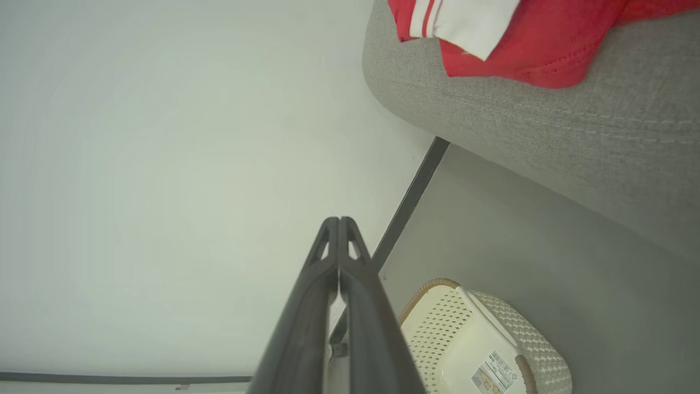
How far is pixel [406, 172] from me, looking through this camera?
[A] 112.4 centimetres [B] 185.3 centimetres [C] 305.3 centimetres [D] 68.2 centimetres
D
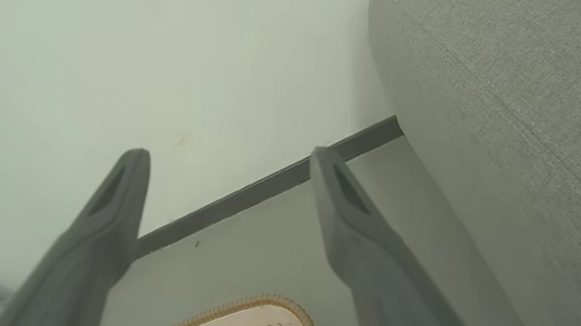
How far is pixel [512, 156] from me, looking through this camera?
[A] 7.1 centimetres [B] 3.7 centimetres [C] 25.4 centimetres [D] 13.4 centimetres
C
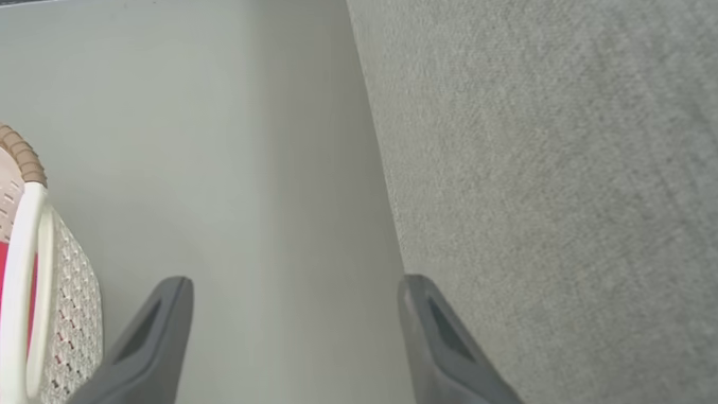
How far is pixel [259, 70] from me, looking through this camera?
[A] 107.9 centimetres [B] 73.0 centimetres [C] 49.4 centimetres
C
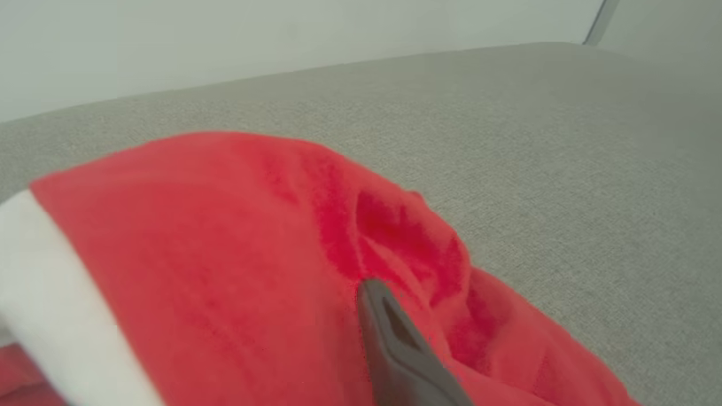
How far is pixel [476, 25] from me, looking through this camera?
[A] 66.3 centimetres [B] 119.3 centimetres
A
